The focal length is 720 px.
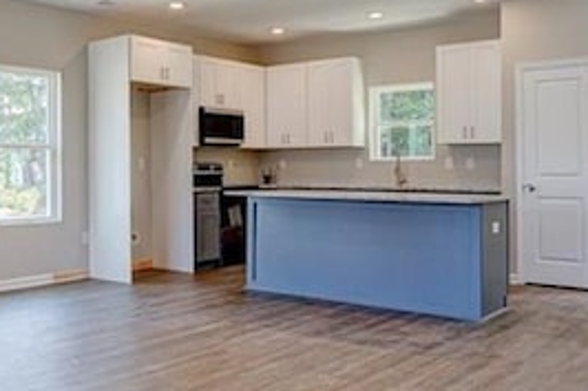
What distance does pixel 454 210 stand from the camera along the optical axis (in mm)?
5707

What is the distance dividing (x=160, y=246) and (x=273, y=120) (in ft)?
7.68

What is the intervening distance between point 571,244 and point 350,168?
2726mm

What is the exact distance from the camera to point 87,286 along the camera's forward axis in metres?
6.82

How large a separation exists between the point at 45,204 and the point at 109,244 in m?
0.77

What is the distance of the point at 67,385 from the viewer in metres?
3.77

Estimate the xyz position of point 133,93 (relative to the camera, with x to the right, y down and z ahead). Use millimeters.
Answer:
(-1779, -1127, 7815)

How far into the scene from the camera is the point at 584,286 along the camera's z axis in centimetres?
731

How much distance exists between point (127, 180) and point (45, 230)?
0.96 m

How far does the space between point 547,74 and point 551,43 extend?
0.96 ft

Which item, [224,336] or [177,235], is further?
[177,235]

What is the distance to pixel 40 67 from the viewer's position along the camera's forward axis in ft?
22.2

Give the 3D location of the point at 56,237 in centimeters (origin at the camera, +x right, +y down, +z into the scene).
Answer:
(-238, 43, 700)

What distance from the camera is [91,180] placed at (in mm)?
7253

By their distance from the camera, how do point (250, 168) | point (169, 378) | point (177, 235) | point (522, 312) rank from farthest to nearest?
point (250, 168) > point (177, 235) > point (522, 312) > point (169, 378)

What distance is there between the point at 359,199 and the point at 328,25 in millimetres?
3262

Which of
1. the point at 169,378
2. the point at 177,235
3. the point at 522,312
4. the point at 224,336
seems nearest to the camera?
the point at 169,378

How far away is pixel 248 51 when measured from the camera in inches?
382

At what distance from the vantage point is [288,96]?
929cm

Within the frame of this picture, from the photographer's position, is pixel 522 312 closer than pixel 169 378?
No

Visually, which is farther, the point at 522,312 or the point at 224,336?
the point at 522,312

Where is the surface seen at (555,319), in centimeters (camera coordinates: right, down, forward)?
(190, 91, 599)

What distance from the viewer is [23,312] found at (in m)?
5.51
